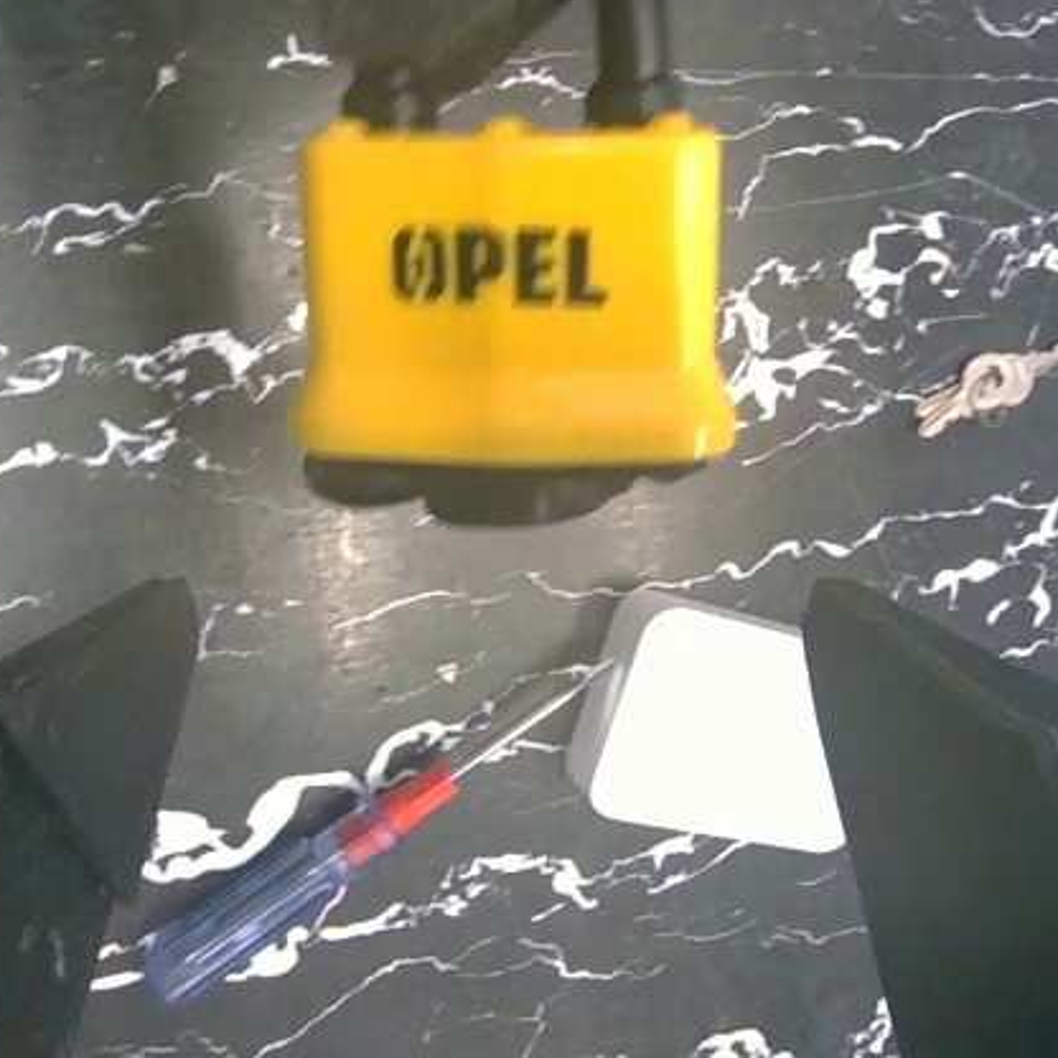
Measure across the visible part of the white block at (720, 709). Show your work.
Actual span ~ 7.3 cm
Edges: (699, 833), (738, 612)
Apparent span = sqrt((738 - 699)**2 + (833 - 612)**2) = 224 px
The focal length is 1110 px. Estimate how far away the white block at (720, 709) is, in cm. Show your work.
Depth = focal length * actual span / apparent span = 1110 * 7.3 / 224 = 36.2 cm
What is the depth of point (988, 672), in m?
0.104
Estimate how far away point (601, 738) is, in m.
0.341
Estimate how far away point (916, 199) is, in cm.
36.8
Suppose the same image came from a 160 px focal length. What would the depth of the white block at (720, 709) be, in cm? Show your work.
Depth = focal length * actual span / apparent span = 160 * 7.3 / 224 = 5.2 cm
